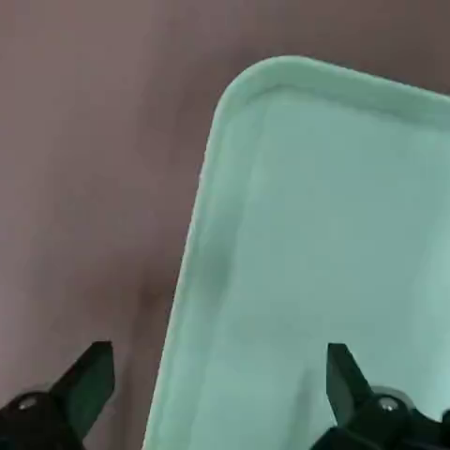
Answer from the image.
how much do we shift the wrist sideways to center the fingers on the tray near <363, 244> 0.069 meters to the right
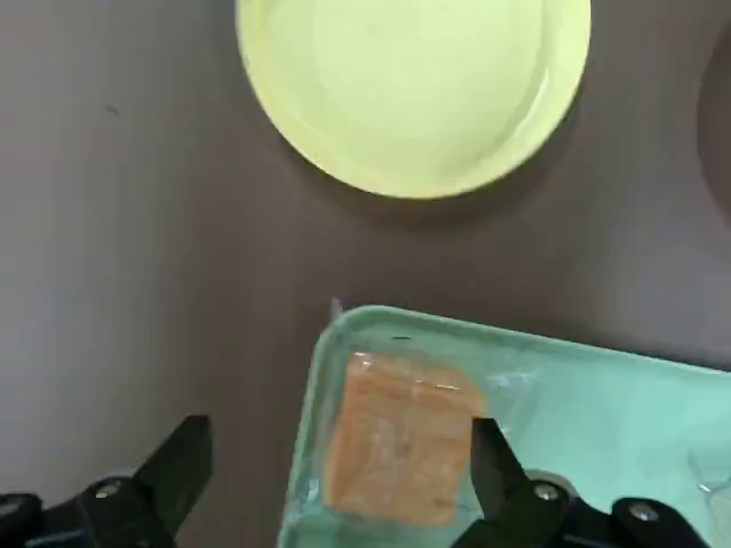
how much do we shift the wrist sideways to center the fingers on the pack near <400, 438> 0.023 meters to the right
